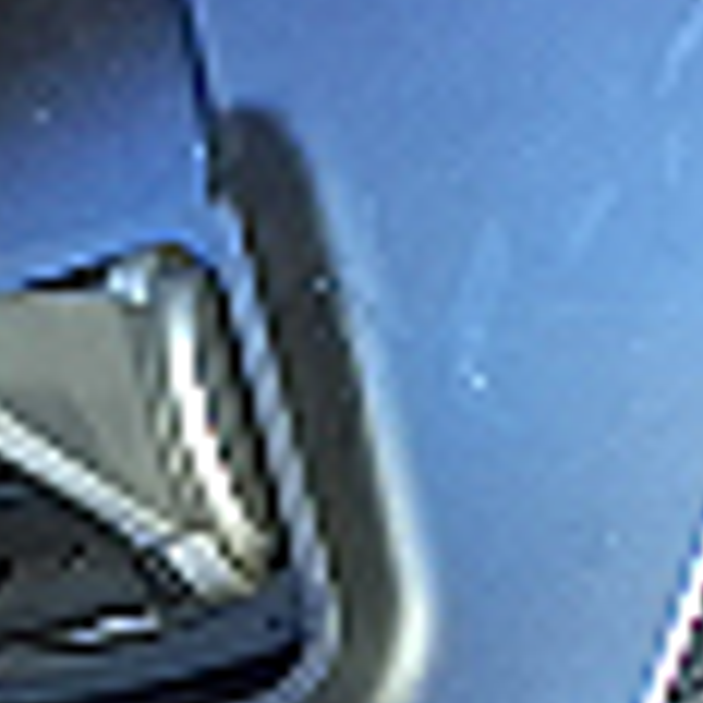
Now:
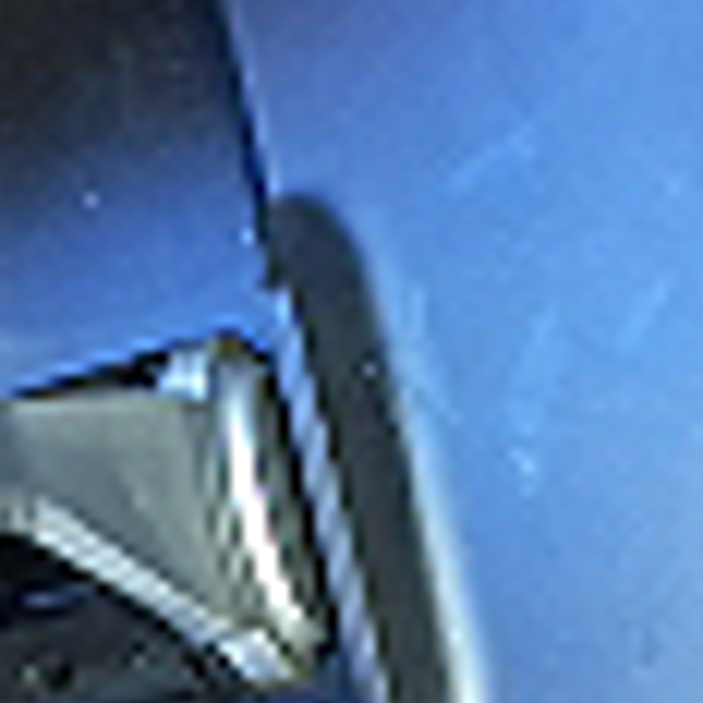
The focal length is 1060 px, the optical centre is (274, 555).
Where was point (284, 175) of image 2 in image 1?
[232, 86]
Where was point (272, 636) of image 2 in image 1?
[221, 546]
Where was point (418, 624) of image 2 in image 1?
[368, 534]
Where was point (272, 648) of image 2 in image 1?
[219, 556]
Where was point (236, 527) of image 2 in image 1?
[176, 426]
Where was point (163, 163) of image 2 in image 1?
[110, 78]
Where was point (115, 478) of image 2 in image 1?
[50, 374]
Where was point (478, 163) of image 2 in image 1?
[424, 71]
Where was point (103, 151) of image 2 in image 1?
[49, 66]
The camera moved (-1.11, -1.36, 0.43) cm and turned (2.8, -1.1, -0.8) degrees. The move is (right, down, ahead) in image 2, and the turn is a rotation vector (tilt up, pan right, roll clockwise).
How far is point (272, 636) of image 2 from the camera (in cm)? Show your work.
In image 1: (221, 546)
Lens distortion: small
Corrected for the turn = (221, 546) rotated by (-2.8, 1.1, 0.8) degrees = (241, 597)
Disparity in y = 597 - 636 = -39 px
Pixels from centre = 597 - 555 = 42 px
Depth = (focal length × move down - pixels from centre × move ahead) / disparity = (1060 × (-1.36) - 42 × 0.43) / (-39) = (-1441.6 - 18.06) / (-39) = -1459.66 / (-39) = 37.4 cm
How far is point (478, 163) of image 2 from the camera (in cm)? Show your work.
In image 1: (424, 71)
Lens distortion: small
Corrected for the turn = (424, 71) rotated by (-2.8, 1.1, 0.8) degrees = (448, 133)
Disparity in x = 448 - 478 = -30 px
Pixels from centre = 448 - 274 = 174 px
Depth = (focal length × move right - pixels from centre × move ahead) / disparity = (1060 × (-1.11) - 174 × 0.43) / (-30) = (-1176.6 - 74.82) / (-30) = -1251.42 / (-30) = 41.7 cm
